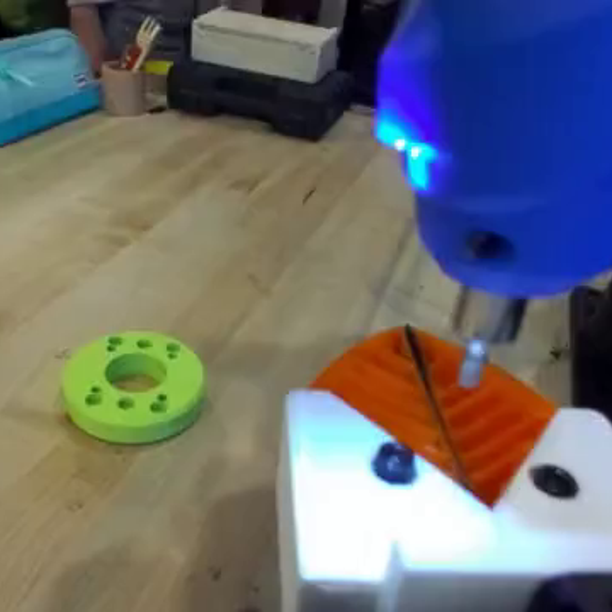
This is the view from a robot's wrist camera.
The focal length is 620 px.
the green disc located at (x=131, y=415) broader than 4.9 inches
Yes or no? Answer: No
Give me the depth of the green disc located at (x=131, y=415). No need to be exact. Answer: Around 36 centimeters
